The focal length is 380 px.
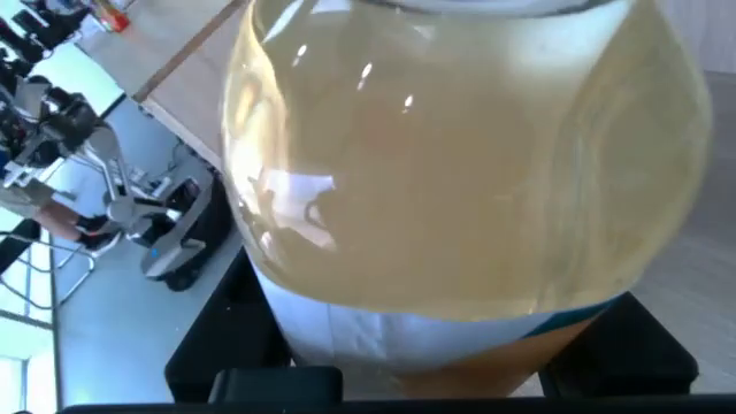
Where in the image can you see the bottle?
[461,173]

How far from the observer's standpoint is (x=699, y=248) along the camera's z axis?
0.346 m

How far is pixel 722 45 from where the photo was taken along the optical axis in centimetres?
32.6

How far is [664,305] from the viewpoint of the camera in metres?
0.332

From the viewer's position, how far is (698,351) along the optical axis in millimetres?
303

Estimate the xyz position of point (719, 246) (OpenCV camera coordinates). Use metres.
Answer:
(0.332, 0.038, 0.340)

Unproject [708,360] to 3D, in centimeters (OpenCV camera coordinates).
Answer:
(28.1, 12.6, 29.7)

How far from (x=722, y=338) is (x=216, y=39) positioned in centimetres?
82.8

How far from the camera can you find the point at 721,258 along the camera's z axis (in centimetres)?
33.5

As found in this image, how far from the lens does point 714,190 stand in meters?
0.366

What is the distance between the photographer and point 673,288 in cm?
33.8

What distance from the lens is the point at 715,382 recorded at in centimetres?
28.8
